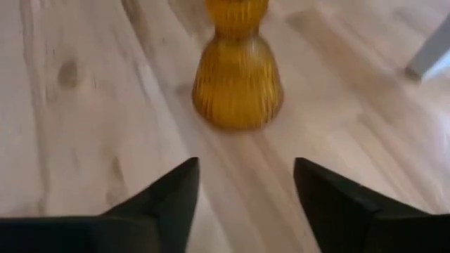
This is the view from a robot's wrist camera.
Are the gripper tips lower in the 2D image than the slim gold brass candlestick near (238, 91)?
Yes
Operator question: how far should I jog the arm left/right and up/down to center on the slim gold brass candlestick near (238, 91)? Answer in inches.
0.2 to the left, then 1.0 up
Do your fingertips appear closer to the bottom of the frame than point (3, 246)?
No
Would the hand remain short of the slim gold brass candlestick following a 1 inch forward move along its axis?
Yes
